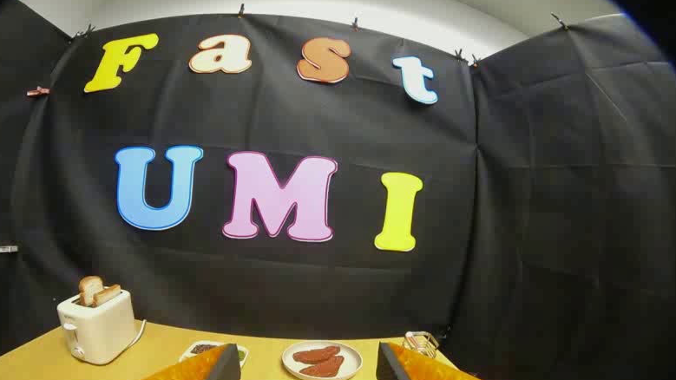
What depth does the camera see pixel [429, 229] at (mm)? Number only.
973
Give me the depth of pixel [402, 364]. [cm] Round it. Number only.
11
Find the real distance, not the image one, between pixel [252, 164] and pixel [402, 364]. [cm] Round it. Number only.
83
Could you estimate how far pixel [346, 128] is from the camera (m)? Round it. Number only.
0.95
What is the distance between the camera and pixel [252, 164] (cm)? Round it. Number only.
86
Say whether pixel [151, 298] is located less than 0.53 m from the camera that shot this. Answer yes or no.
No
